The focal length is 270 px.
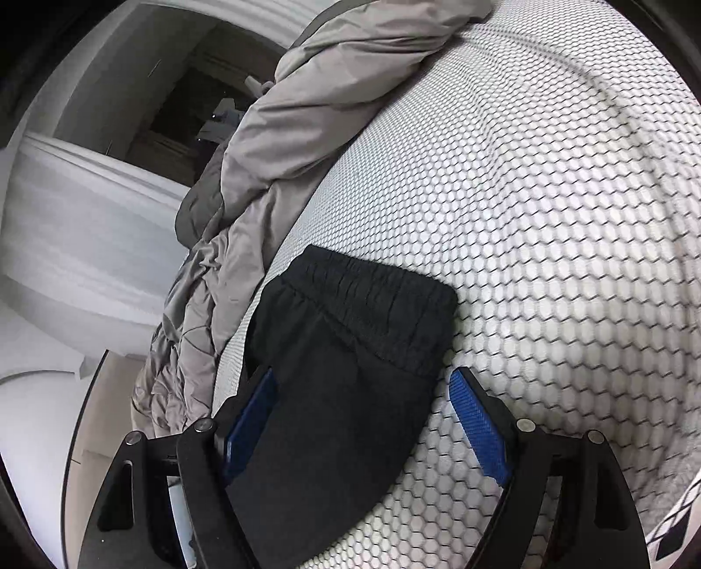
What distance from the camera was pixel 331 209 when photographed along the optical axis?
359 mm

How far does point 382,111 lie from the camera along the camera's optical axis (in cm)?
35.5

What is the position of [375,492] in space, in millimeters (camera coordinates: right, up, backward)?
(10, -127, -142)

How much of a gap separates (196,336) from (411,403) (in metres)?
0.687

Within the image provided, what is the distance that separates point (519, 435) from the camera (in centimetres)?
6.3

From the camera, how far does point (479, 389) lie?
9.8 centimetres

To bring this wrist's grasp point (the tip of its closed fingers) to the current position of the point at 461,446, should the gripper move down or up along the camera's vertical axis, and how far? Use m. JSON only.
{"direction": "down", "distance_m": 0.042}

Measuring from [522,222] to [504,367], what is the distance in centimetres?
8.4

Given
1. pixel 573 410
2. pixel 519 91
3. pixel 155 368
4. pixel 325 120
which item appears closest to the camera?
pixel 573 410

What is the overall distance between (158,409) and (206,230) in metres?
0.697

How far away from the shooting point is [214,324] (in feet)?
2.052

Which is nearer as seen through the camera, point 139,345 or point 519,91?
point 519,91

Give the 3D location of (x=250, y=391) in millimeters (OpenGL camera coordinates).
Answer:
(-41, -34, -89)

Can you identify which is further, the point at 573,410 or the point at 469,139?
the point at 469,139

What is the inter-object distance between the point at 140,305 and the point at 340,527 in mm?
1961

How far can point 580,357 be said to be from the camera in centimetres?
8.9

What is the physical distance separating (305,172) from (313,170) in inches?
0.54

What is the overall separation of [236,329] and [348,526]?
1.813ft

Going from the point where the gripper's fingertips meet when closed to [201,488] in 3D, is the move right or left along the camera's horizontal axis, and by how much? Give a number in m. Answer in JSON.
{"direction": "left", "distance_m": 0.039}

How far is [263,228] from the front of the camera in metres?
0.480

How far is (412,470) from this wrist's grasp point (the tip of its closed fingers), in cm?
7.3

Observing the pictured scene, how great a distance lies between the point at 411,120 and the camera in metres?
0.272

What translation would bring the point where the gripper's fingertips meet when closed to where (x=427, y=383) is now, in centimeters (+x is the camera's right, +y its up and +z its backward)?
(3.7, -1.3, -1.8)

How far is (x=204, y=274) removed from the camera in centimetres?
62.3

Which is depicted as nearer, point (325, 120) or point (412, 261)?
point (412, 261)

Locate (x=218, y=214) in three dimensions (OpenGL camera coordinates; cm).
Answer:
(-33.1, 19.3, -54.5)

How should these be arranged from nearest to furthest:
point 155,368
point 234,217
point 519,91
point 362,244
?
point 519,91 → point 362,244 → point 234,217 → point 155,368
